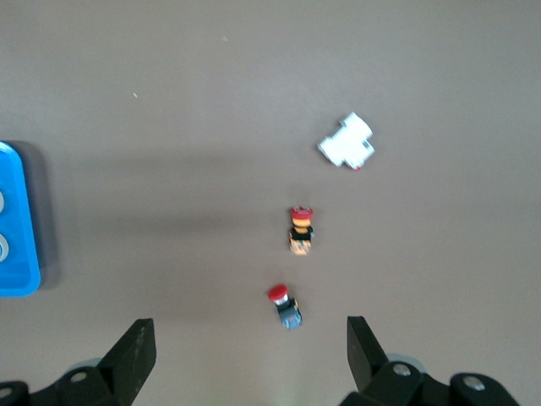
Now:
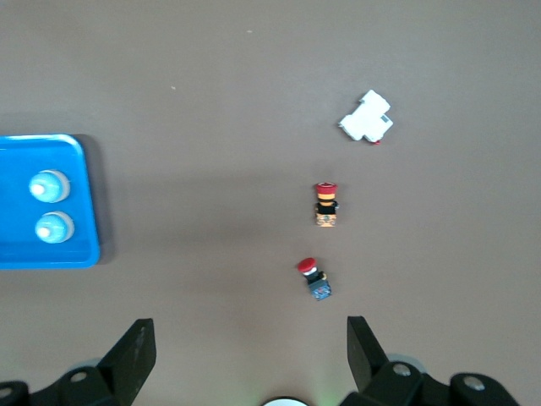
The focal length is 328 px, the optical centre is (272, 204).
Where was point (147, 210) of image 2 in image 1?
[100, 230]
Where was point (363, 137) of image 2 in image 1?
[343, 162]
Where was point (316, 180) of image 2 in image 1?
[291, 203]
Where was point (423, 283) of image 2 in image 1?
[395, 311]
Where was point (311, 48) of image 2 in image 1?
[292, 63]
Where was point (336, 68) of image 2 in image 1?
[318, 87]
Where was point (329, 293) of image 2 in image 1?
[300, 321]
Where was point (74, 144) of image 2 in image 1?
[10, 151]
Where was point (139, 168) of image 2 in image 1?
[91, 183]
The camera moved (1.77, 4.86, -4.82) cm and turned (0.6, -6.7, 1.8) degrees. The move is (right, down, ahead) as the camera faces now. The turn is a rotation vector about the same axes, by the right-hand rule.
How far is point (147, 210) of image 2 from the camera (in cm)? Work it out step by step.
In image 1: (100, 230)
Lens distortion: small
With the camera's turn undone = (100, 230) rotated by (-0.6, 6.7, -1.8) degrees = (147, 237)
Disparity in y = 237 - 210 = 27 px
Pixels from centre = 237 - 204 = 33 px
Depth = (focal length * move down - pixels from centre * move ahead) / disparity = (328 * 4.86 - 33 * (-4.82)) / 27 = (1594.08 - (-159.06)) / 27 = 1753.14 / 27 = 64.9 cm
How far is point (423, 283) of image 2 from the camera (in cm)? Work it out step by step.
In image 1: (395, 311)
Lens distortion: small
With the camera's turn undone = (395, 311) rotated by (-0.6, 6.7, -1.8) degrees = (445, 316)
Disparity in y = 316 - 283 = 33 px
Pixels from centre = 316 - 204 = 112 px
Depth = (focal length * move down - pixels from centre * move ahead) / disparity = (328 * 4.86 - 112 * (-4.82)) / 33 = (1594.08 - (-539.84)) / 33 = 2133.92 / 33 = 64.7 cm
